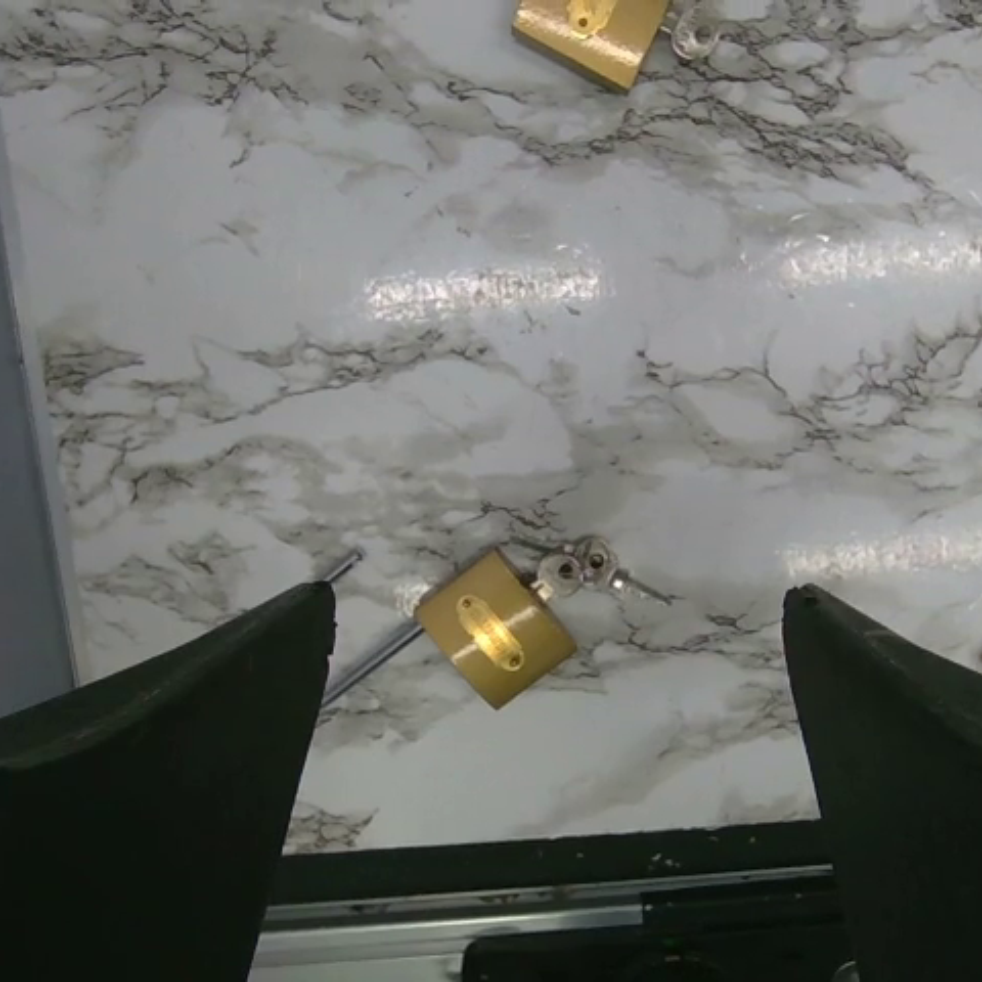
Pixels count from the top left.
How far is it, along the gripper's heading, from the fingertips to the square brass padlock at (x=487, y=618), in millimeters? Estimated 96 millimeters.
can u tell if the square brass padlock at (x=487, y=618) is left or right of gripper Should be left.
